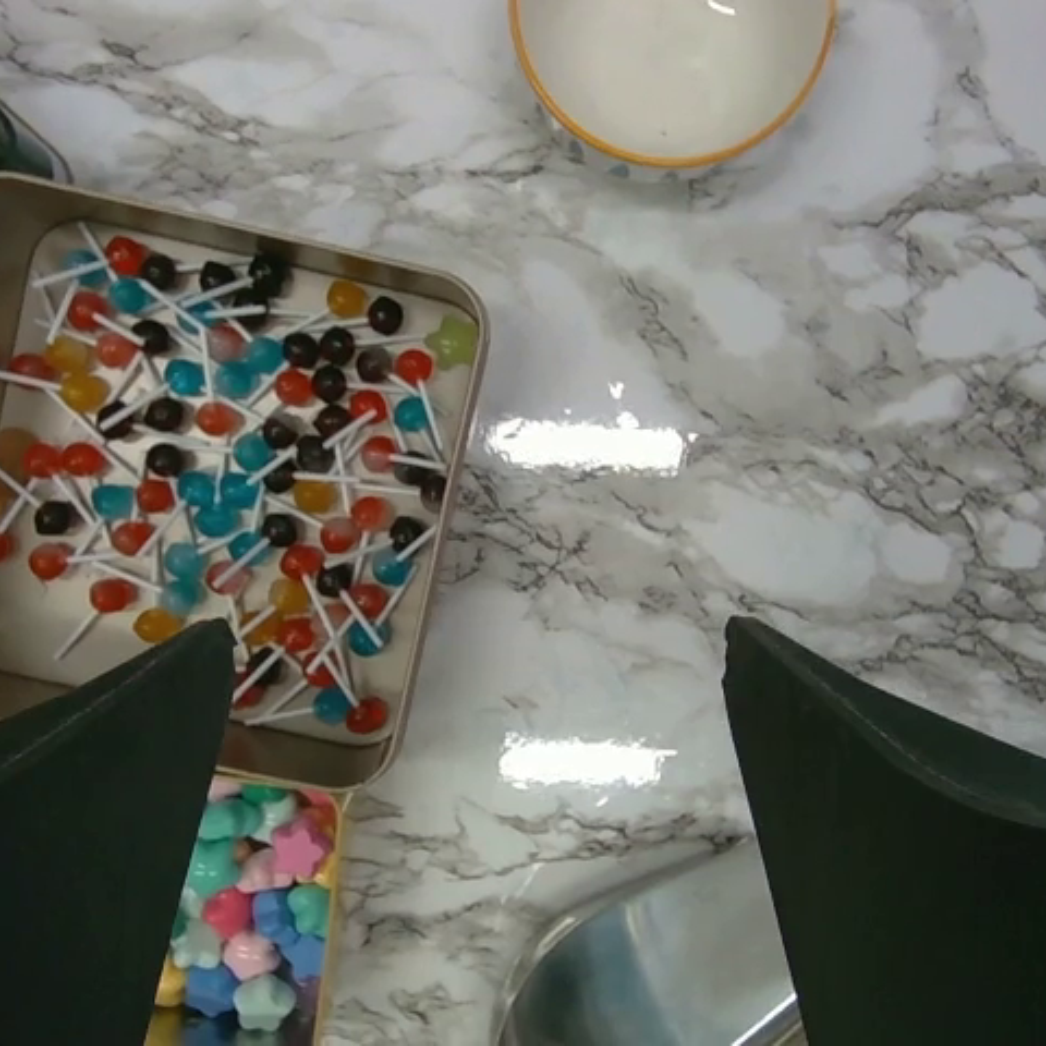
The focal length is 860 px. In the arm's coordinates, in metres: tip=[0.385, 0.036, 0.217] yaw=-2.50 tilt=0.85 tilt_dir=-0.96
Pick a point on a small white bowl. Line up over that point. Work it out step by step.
Small white bowl: pixel (657, 88)
Where the gripper would land: (478, 566)
Error right in the image ≈ 0.070 m
Error up in the image ≈ 0.185 m
Image right, in the arm's axes = (cos(yaw), sin(yaw)) = (cos(-2.50), sin(-2.50)) = (-0.801, -0.598)
Image up, in the arm's axes = (-sin(yaw), cos(yaw)) = (0.598, -0.801)
Move = error right * image right + error up * image up = 0.070 * (-0.801, -0.598) + 0.185 * (0.598, -0.801) = (0.055, -0.190) m
New position = tip + move = (0.385, 0.036) + (0.055, -0.190) = (0.440, -0.154) m
Length of the move = sqrt(0.055^2 + (-0.190)^2) = 0.198 m
Already lined up (within 0.02 m)? 0.198 >= 0.02, so no
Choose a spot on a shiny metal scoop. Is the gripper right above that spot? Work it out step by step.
Shiny metal scoop: pixel (670, 959)
Where the gripper would land: (478, 566)
Error right in the image ≈ 0.080 m
Error up in the image ≈ -0.170 m
Image right, in the arm's axes = (cos(yaw), sin(yaw)) = (cos(-2.50), sin(-2.50)) = (-0.801, -0.598)
Image up, in the arm's axes = (-sin(yaw), cos(yaw)) = (0.598, -0.801)
Move = error right * image right + error up * image up = 0.080 * (-0.801, -0.598) + (-0.170) * (0.598, -0.801) = (-0.166, 0.088) m
New position = tip + move = (0.385, 0.036) + (-0.166, 0.088) = (0.219, 0.124) m
Length of the move = sqrt((-0.166)^2 + 0.088^2) = 0.188 m
Lined up (within 0.02 m)? 0.188 >= 0.02, so no
